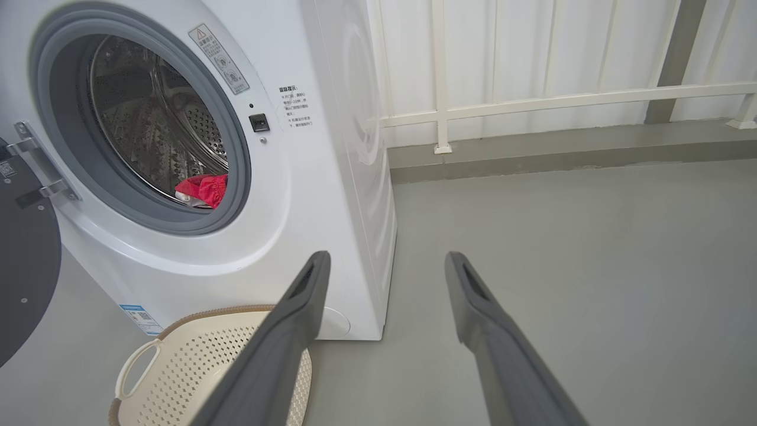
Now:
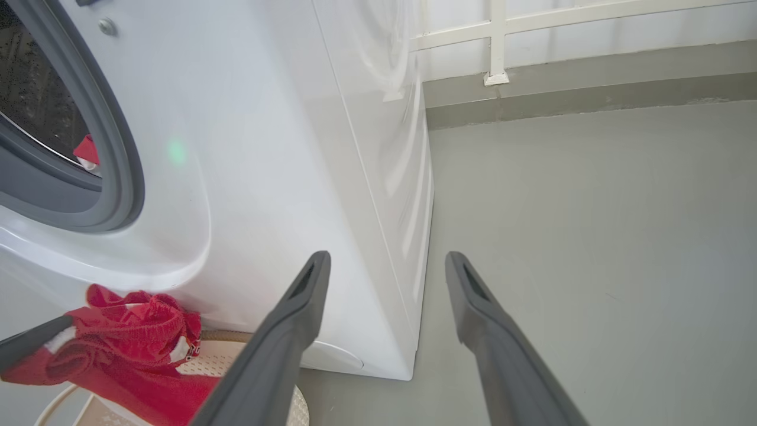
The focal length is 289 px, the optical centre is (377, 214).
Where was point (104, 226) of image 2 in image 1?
[200, 231]
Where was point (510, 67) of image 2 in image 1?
[453, 140]
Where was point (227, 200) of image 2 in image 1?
[296, 212]
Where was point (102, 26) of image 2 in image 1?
[261, 139]
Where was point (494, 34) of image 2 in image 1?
[439, 119]
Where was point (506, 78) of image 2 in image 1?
[450, 149]
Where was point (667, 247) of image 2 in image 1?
[545, 260]
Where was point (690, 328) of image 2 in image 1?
[552, 304]
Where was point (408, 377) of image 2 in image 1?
[379, 338]
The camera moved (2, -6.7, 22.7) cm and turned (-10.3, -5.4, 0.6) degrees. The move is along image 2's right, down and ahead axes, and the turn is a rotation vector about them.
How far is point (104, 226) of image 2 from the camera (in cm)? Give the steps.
Same point in image 1: (200, 231)
Lens distortion: too large to triangulate
Depth ≈ 27.4 cm
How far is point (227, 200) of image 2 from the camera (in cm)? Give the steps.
Same point in image 1: (296, 212)
Lens distortion: small
Without the rotation = (296, 212) rotated by (10.3, 5.4, -0.6) degrees = (323, 161)
Disparity in x = 323 − 227 = 96 px
Pixels from centre = 323 − 377 = -54 px
Depth = (focal length × move right − pixels from centre × move ahead) ÷ disparity = (289 × 2 − (-54) × 22.7) ÷ 96 = (578 − (-1225.8)) ÷ 96 = 1803.8 ÷ 96 = 18.8 cm
